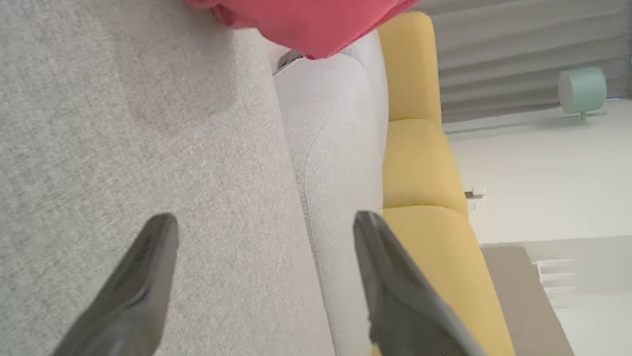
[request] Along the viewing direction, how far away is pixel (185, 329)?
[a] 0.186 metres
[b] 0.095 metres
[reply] a
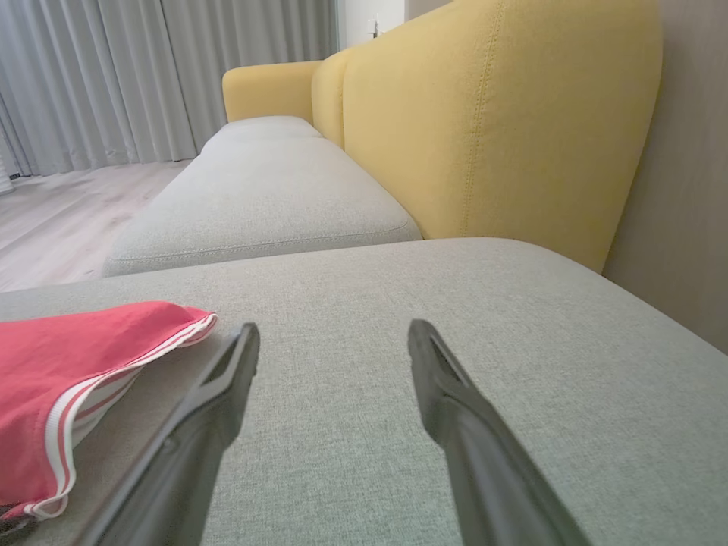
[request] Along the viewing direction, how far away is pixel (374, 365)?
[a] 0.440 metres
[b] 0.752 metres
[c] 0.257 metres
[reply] c
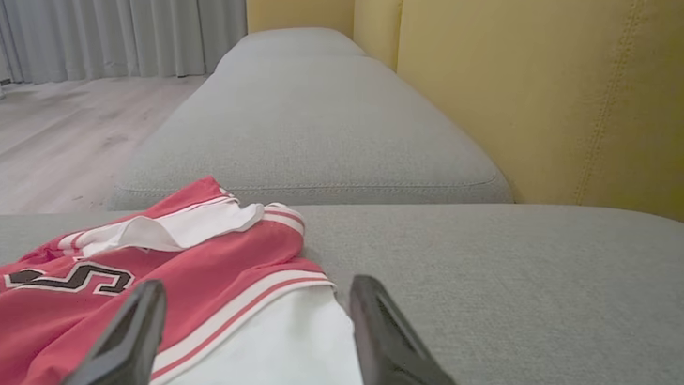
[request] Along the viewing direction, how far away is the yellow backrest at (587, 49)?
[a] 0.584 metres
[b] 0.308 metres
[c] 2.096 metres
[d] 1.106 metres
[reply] a
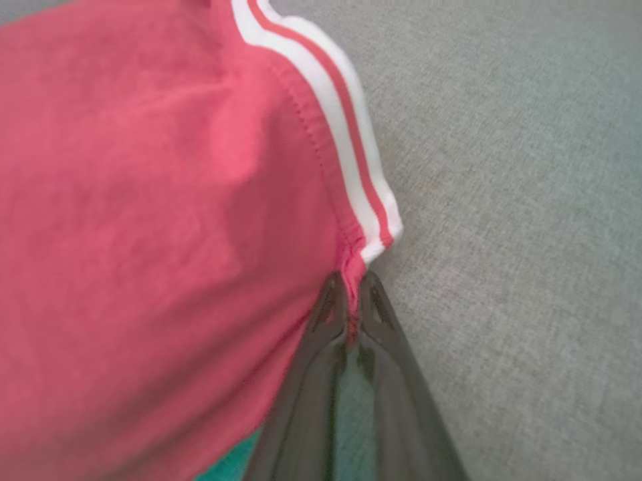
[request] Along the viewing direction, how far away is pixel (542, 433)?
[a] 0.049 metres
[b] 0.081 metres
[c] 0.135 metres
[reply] b
